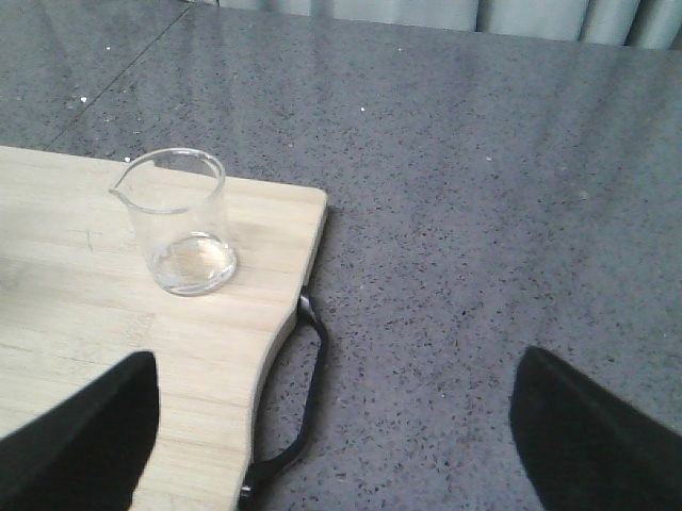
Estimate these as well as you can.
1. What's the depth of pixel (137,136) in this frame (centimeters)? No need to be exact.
About 40 centimetres.
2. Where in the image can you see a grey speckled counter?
(480,213)
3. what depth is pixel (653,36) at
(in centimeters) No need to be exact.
About 56 centimetres.
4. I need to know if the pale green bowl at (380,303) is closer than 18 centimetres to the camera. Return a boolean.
I can't tell, because I don't see any pale green bowl.
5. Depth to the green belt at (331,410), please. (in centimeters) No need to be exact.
No green belt in view, so I can't say.
